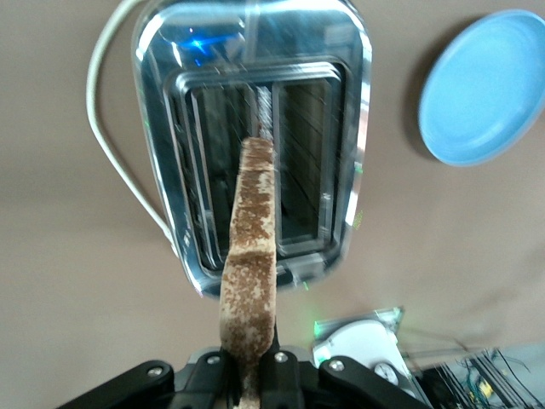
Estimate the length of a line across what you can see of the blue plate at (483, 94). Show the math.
Real span ~ 19.8 cm
Edges: (481, 19), (481, 162)
Span in the image = 162 - 19 = 143 px
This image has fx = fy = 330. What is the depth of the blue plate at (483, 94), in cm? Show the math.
Depth = focal length * real span / span in the image = 330 * 19.8 / 143 = 45.7 cm
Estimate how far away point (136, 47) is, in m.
0.185
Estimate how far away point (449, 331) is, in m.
0.789
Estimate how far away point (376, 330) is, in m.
0.670
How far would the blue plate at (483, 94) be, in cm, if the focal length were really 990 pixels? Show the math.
Depth = focal length * real span / span in the image = 990 * 19.8 / 143 = 137.1 cm
